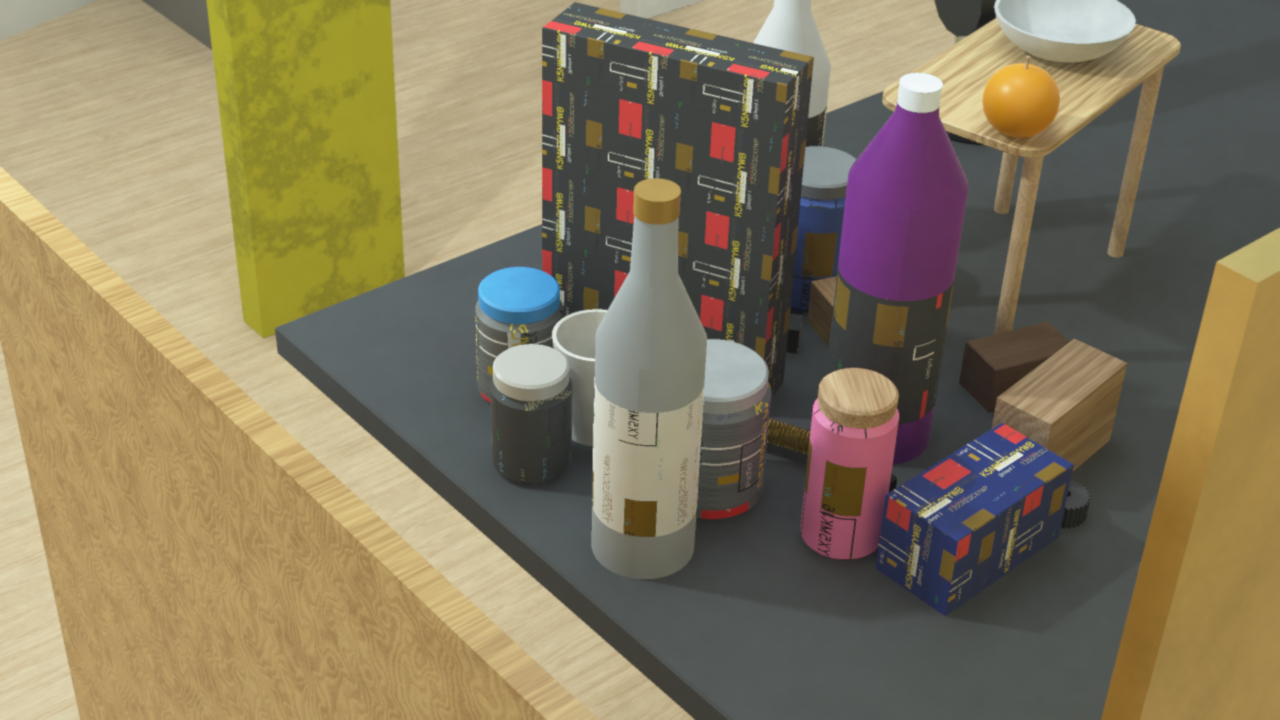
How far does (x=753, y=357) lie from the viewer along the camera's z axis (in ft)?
4.394

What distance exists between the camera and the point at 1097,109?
4.825ft

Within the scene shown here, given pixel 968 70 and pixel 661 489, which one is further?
pixel 968 70

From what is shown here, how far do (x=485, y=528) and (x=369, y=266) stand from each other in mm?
1586

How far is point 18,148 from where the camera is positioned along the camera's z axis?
331.1cm

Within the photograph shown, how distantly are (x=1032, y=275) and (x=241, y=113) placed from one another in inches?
53.57

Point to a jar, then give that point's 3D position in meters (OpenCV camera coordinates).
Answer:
(531, 414), at (-0.081, 0.041, 1.345)

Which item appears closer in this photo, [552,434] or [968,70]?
[552,434]

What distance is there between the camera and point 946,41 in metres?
3.809

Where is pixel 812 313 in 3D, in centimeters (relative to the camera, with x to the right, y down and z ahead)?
(15.0, -4.0, 157.3)

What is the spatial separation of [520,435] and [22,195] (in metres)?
0.395

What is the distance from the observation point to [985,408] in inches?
58.49

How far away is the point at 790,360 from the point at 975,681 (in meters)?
0.389

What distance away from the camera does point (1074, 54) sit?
4.943 ft

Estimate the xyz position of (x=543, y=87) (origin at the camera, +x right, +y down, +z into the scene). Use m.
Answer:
(-0.074, -0.210, 1.395)

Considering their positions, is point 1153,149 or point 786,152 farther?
point 1153,149

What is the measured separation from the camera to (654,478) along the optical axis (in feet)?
4.110

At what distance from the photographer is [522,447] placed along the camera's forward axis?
1.364 metres

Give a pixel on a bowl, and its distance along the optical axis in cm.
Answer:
(1065, 27), 158.5 cm
